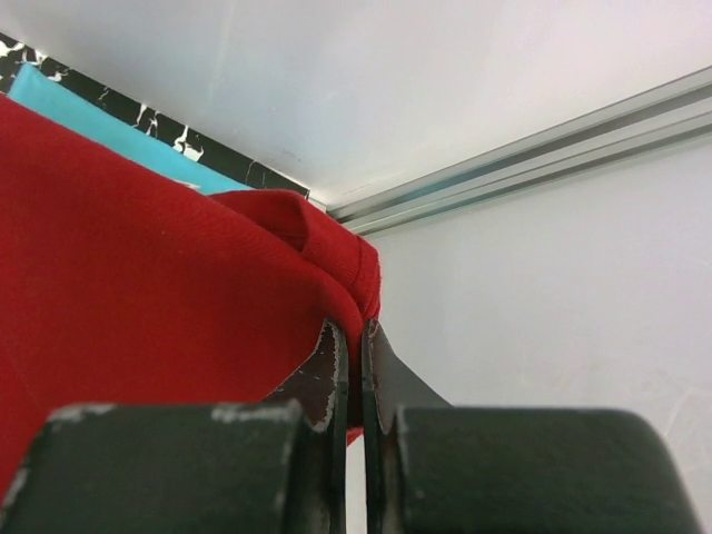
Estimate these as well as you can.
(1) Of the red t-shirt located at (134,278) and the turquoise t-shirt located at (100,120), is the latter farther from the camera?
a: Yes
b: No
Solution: a: Yes
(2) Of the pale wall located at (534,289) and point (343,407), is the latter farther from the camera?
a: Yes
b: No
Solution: b: No
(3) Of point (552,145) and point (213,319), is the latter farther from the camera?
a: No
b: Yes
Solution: a: No
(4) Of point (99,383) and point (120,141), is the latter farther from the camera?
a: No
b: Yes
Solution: b: Yes
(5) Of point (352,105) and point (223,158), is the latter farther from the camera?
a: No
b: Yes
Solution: b: Yes
